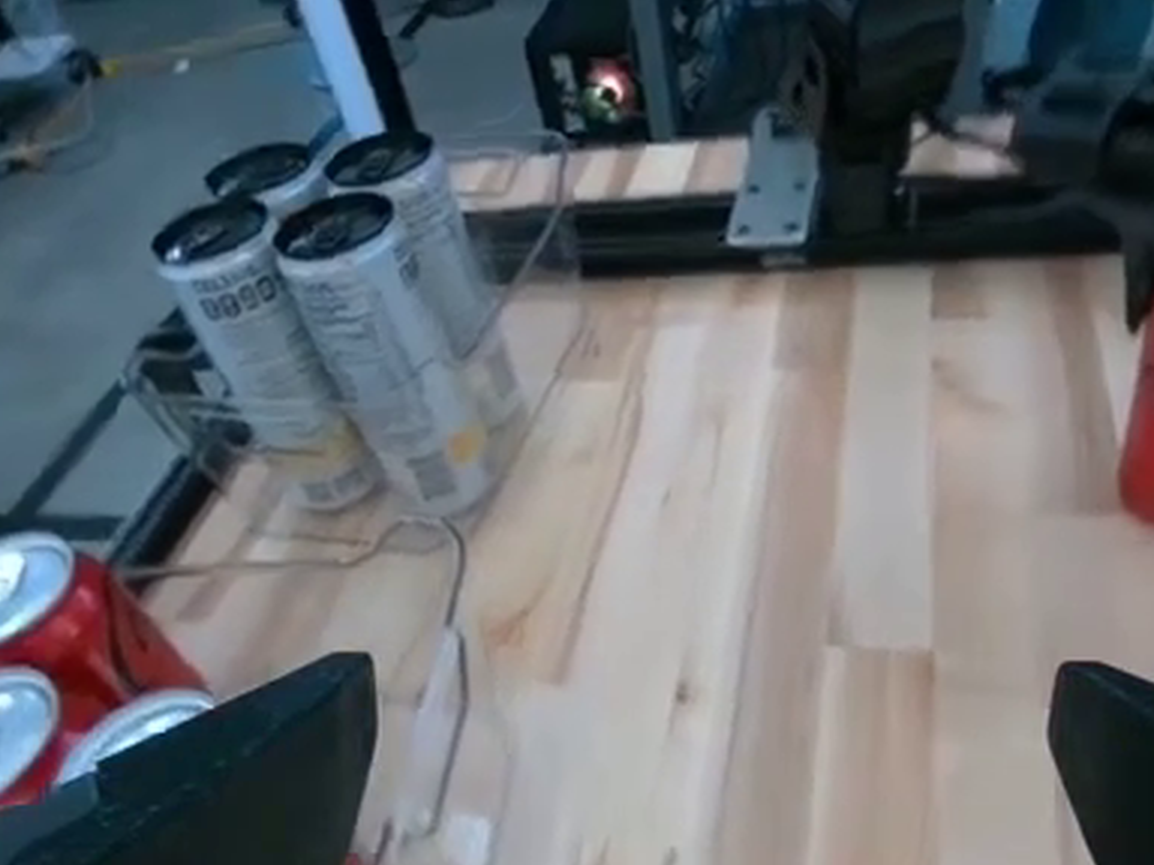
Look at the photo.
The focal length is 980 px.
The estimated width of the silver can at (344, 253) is 5.3 centimeters.
